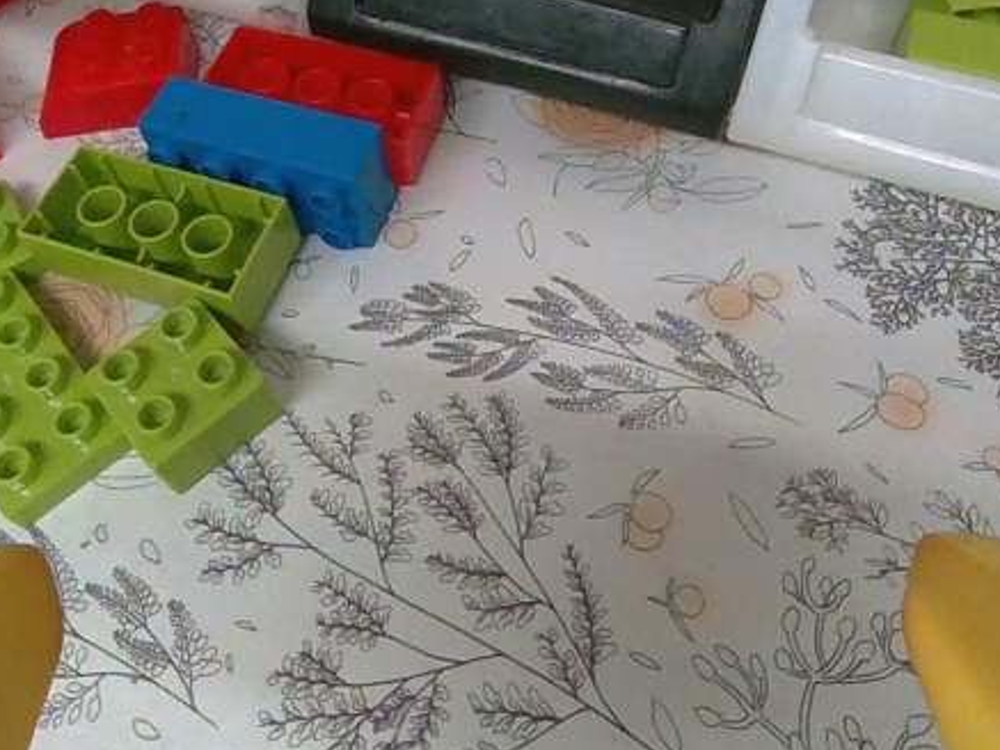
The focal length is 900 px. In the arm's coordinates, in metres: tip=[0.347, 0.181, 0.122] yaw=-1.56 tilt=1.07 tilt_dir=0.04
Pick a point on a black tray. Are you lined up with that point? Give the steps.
Black tray: at (522, 8)
Where the gripper would land if lowered vertically: (514, 731)
Error right in the picture: about 0.011 m
Error up in the picture: about 0.165 m
Picture right, in the arm's axes = (cos(yaw), sin(yaw)) = (cos(-1.56), sin(-1.56)) = (0.011, -1.000)
Picture up, in the arm's axes = (-sin(yaw), cos(yaw)) = (1.000, 0.011)
Move = error right * picture right + error up * picture up = 0.011 * (0.011, -1.000) + 0.165 * (1.000, 0.011) = (0.165, -0.009) m
Target = tip + move = (0.347, 0.181) + (0.165, -0.009) = (0.512, 0.172) m
Distance to move = sqrt(0.165^2 + (-0.009)^2) = 0.165 m
Lined up (within 0.02 m)? 0.165 >= 0.02, so no
